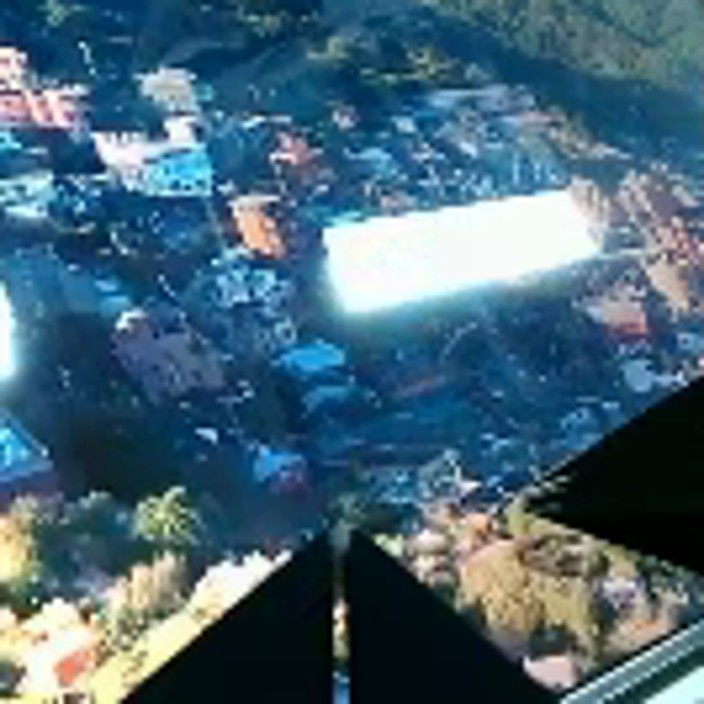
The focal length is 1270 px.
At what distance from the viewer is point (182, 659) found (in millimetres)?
129

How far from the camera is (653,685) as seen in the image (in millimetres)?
742

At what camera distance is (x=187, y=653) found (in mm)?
130

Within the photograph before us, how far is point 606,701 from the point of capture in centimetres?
71.5

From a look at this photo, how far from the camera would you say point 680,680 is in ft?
2.485
